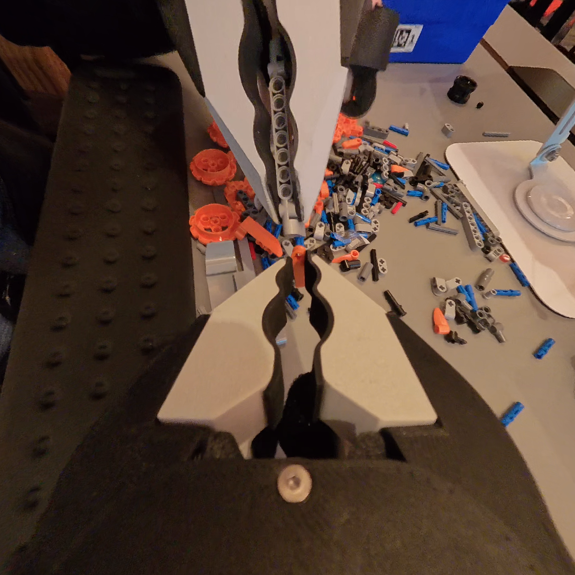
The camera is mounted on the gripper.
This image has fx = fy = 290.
[request] What's the depth to pixel x=205, y=255?
A) 22.9 centimetres B) 33.1 centimetres
[reply] A
[request] Pixel x=18, y=522 and pixel x=352, y=33: distance?
A) 24.9 centimetres B) 13.4 centimetres
[reply] A
[request] does pixel x=352, y=33 sit closer to the lens than pixel x=468, y=277 does
A) No B) Yes
[reply] B
[request] What's the camera's distance to pixel x=18, y=522?
A) 7.2 centimetres B) 13.2 centimetres
[reply] B
[request] Which of pixel x=330, y=81 or pixel x=225, y=455 is the shorter distance from the camera?
A) pixel x=330, y=81 B) pixel x=225, y=455
[reply] B
[request] I need to know: is pixel x=191, y=54 over 30 centimetres from the camera?
A) No B) Yes
[reply] A
[request] Distance from pixel x=225, y=455 to pixel x=330, y=81?
A) 6.6 centimetres B) 13.4 centimetres C) 27.0 centimetres
[reply] B
